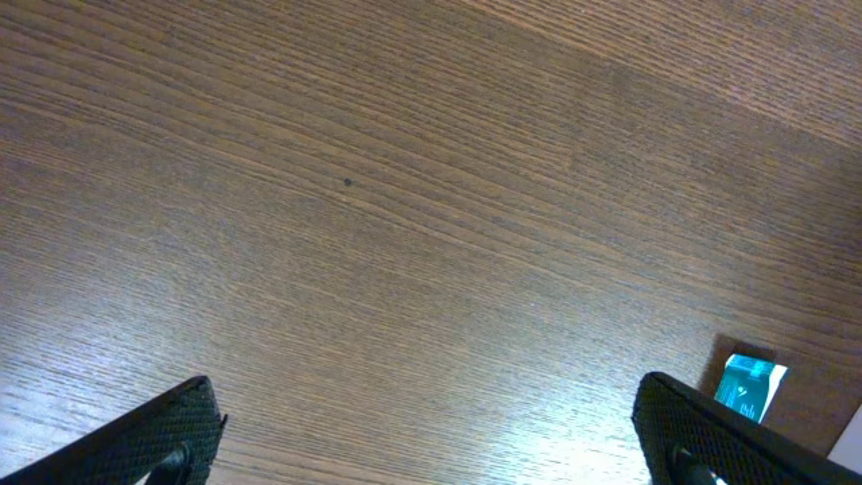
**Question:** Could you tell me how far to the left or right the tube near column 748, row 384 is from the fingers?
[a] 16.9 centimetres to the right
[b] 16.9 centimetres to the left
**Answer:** a

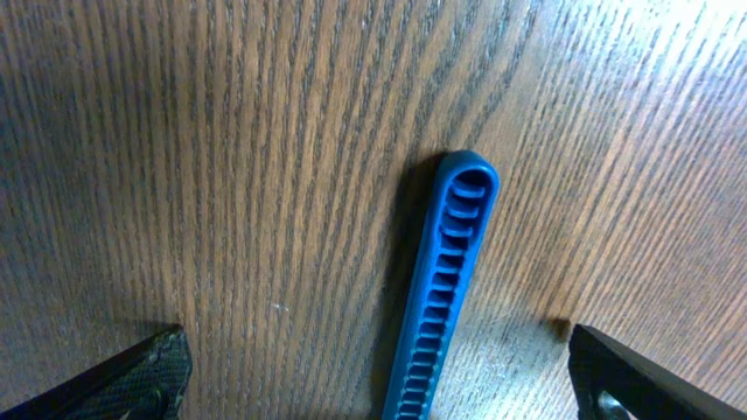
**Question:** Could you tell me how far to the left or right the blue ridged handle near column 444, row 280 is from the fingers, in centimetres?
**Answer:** 1.6 centimetres to the right

